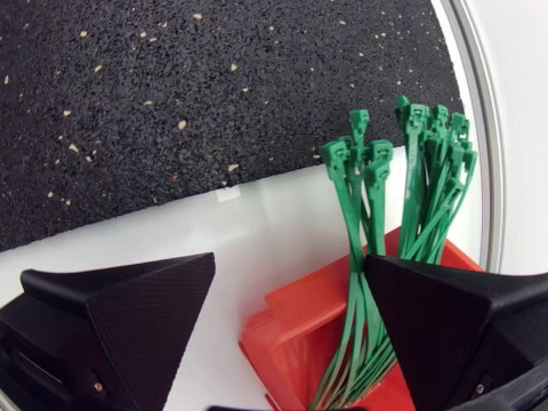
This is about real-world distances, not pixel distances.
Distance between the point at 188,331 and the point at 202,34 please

I get 15.4 centimetres.

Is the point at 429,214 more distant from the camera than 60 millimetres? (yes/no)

yes

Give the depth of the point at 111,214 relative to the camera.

It's about 12.0 centimetres away.

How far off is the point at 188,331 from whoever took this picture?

I'd estimate 8.3 centimetres.

